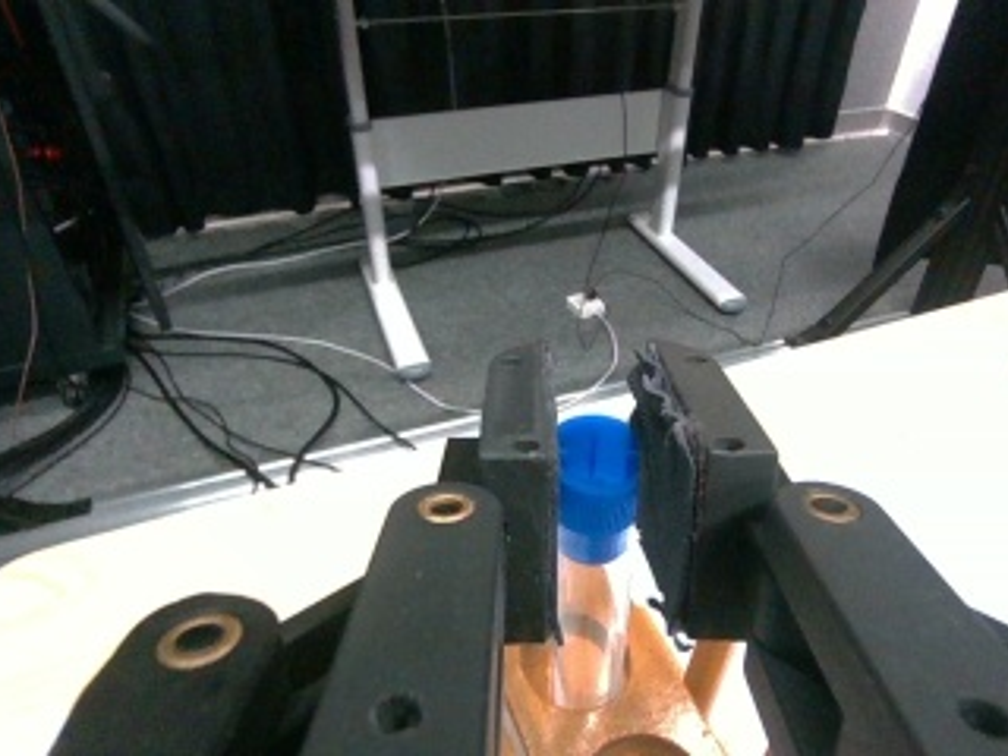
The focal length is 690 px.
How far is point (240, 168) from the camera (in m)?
1.788
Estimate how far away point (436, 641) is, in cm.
5.4
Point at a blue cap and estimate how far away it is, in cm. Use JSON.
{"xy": [600, 455], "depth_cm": 8.9}
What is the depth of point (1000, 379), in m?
0.388
